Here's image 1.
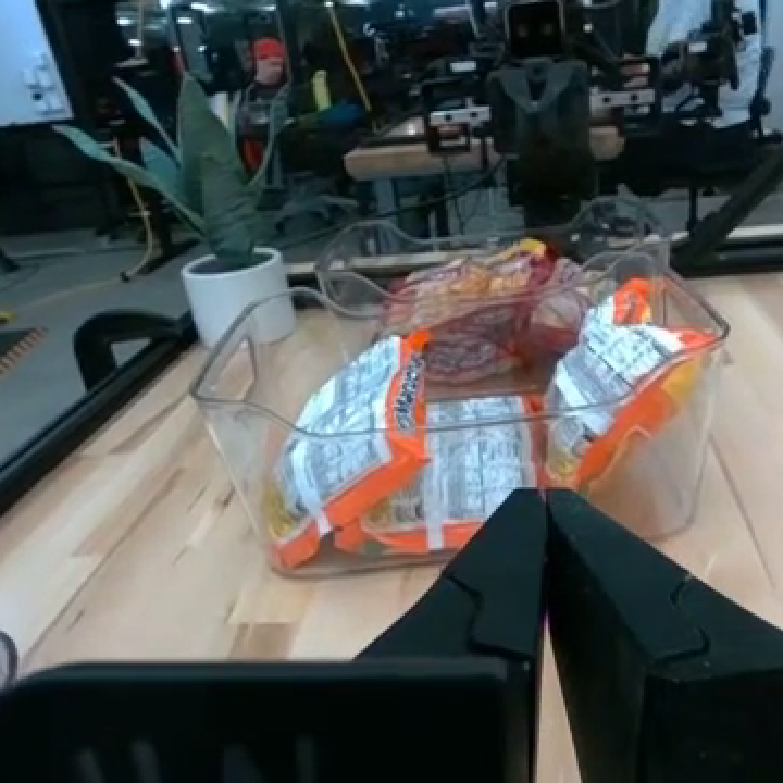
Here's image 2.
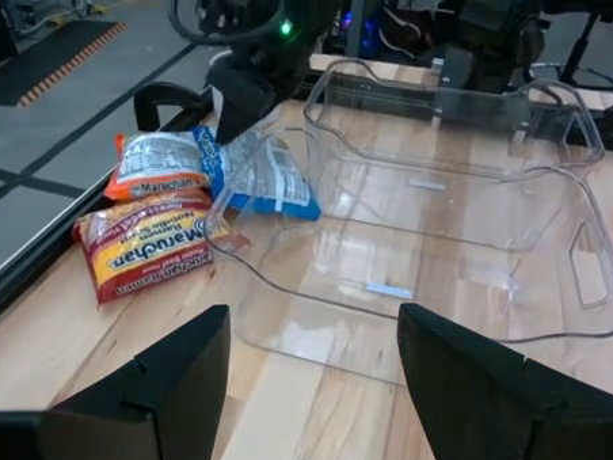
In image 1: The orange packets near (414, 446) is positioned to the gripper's left.
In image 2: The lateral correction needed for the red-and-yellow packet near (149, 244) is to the left.
